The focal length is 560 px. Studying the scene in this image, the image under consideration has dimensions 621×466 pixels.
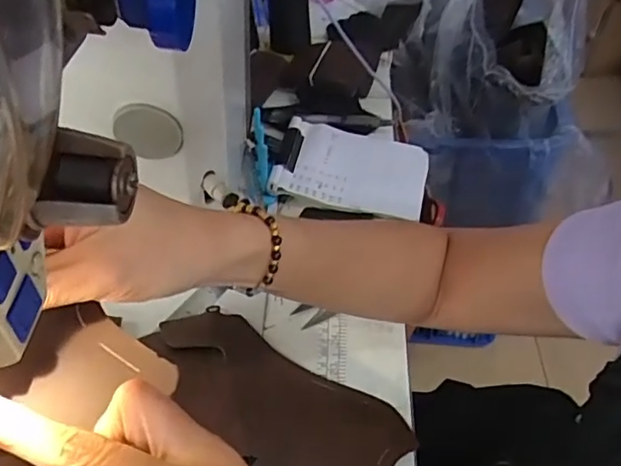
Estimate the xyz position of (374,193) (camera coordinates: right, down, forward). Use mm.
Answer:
(61, -37, 527)

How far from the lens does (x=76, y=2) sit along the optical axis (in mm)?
122

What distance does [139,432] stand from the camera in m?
0.19

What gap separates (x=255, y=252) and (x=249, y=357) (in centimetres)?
16.2

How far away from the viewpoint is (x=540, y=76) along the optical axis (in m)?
0.78

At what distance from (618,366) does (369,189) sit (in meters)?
0.29

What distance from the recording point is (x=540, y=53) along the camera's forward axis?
2.494 feet

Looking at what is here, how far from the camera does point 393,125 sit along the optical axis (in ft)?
1.88

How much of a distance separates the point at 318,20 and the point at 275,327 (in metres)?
0.44

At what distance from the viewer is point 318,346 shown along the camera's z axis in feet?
1.44

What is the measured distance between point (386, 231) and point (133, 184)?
0.26 meters

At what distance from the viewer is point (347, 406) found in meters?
0.40

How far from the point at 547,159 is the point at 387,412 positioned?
536mm

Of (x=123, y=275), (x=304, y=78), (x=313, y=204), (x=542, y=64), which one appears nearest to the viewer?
(x=123, y=275)

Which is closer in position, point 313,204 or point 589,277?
point 589,277

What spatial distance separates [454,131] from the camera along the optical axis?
0.84 metres

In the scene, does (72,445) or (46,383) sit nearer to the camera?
(72,445)

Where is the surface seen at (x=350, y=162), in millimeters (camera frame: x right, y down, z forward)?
(39, -69, 548)

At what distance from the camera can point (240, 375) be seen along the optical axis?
0.40m

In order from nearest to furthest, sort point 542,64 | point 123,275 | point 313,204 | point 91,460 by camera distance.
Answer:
point 91,460, point 123,275, point 313,204, point 542,64

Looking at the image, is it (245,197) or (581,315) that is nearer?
(581,315)

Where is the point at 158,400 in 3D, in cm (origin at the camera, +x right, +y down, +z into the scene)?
(-5.4, 5.9, 19.7)

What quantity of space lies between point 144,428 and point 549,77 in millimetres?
742
